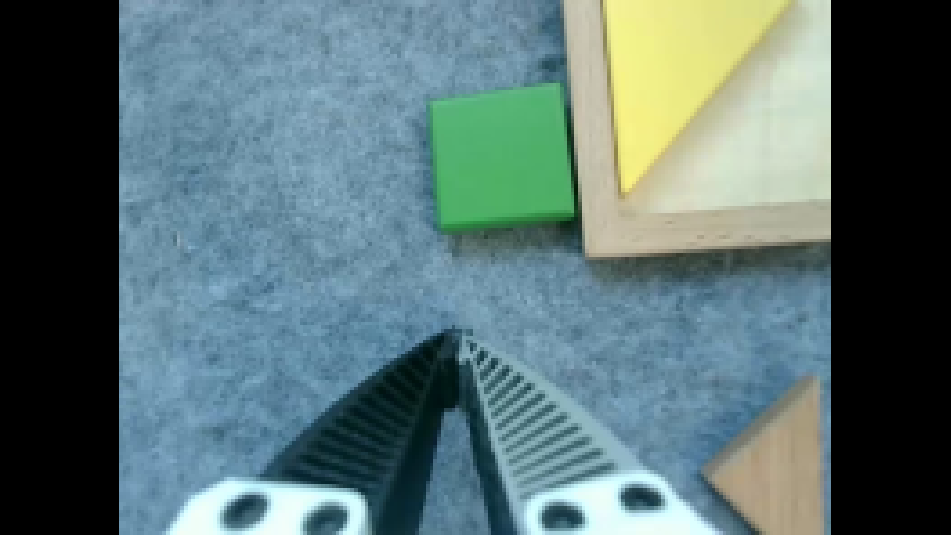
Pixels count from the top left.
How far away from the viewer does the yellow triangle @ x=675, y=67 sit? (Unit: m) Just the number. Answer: 0.121
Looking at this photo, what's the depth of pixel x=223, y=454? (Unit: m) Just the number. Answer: 0.136
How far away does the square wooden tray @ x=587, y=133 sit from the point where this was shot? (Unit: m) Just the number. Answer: 0.122
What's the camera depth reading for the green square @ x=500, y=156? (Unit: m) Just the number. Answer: 0.123
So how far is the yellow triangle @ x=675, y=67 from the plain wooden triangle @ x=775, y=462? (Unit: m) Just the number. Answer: 0.094
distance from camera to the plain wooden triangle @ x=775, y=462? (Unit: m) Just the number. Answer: 0.113
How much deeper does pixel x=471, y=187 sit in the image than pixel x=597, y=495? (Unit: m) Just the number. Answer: 0.051
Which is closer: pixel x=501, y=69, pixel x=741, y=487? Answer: pixel x=741, y=487
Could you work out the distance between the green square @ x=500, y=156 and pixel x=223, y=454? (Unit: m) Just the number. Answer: 0.108
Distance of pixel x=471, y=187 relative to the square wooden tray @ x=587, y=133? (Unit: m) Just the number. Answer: 0.031
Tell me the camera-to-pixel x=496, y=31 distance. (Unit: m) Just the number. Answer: 0.136
